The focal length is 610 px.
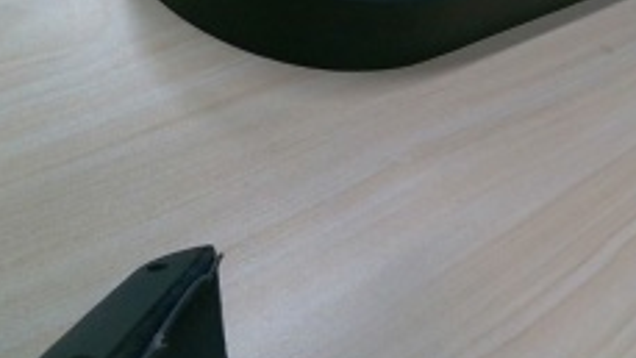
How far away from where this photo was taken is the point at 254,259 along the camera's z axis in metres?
0.164

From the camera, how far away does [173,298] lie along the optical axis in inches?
3.29

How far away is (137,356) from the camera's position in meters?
0.072

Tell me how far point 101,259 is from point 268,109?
70mm

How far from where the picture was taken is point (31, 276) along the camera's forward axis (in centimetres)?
15.2

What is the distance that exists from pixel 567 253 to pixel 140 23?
0.158 metres

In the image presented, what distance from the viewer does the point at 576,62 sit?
24.4cm

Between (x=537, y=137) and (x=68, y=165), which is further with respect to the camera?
(x=537, y=137)

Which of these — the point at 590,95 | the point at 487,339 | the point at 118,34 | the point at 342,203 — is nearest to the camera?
the point at 487,339

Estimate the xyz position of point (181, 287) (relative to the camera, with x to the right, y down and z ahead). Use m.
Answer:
(-0.019, 0.015, 0.087)

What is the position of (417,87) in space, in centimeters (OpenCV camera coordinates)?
(3.6, -3.2, 21.7)

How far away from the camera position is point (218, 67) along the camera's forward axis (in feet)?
0.672

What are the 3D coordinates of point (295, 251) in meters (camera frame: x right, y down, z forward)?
(-0.006, 0.020, 0.168)

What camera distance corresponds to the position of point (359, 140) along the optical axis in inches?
7.76

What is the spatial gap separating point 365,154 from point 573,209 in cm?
7.3

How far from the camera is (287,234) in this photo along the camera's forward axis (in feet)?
0.560

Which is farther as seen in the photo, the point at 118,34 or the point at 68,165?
the point at 118,34

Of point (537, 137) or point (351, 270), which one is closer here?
point (351, 270)

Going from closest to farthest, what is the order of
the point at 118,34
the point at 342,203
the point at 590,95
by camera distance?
the point at 342,203 → the point at 118,34 → the point at 590,95

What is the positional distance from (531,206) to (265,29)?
10.4 centimetres

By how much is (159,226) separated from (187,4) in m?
0.081

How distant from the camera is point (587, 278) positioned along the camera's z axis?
178 millimetres

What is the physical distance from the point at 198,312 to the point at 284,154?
10.3 cm
